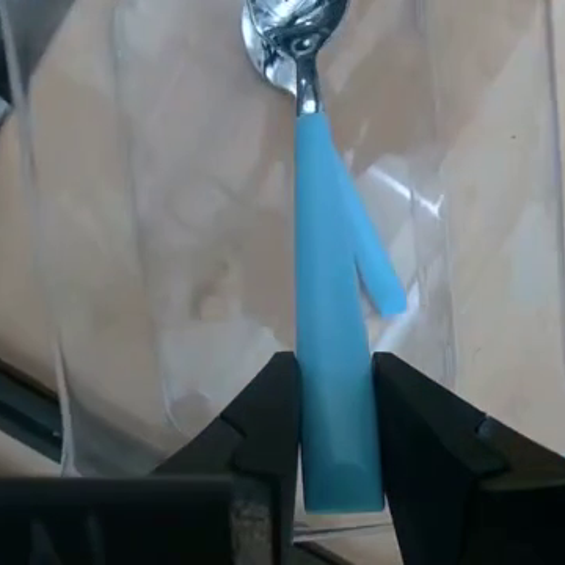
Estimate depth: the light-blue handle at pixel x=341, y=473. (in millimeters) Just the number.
84

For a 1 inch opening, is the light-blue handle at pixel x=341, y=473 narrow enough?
Yes

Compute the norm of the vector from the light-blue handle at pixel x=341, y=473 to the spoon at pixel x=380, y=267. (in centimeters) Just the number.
15.4

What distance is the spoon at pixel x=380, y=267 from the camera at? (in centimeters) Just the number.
22.9

